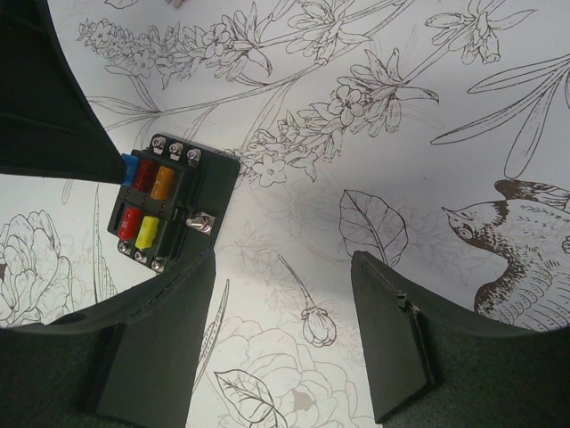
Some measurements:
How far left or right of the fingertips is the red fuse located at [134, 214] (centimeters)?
left: 8.8

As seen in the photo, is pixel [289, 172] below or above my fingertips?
above

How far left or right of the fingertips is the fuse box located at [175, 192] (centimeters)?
left: 6.0

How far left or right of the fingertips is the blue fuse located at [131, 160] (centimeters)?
left: 8.9

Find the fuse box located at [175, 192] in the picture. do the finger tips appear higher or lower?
lower

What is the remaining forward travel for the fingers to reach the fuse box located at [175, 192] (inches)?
2.4

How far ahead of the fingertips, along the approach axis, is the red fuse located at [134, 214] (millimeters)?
55

